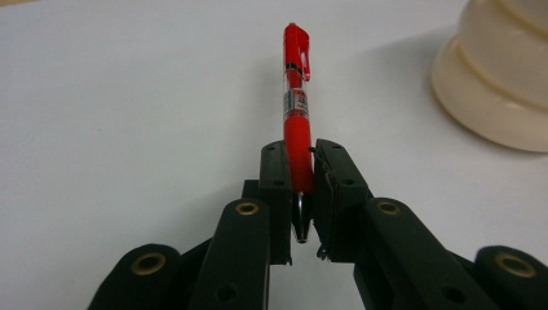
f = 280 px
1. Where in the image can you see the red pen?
(297, 109)
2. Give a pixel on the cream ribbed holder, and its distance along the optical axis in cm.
(498, 78), 15 cm
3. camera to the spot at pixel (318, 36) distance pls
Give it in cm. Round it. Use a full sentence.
The spot at pixel (318, 36) lies at roughly 24 cm from the camera.
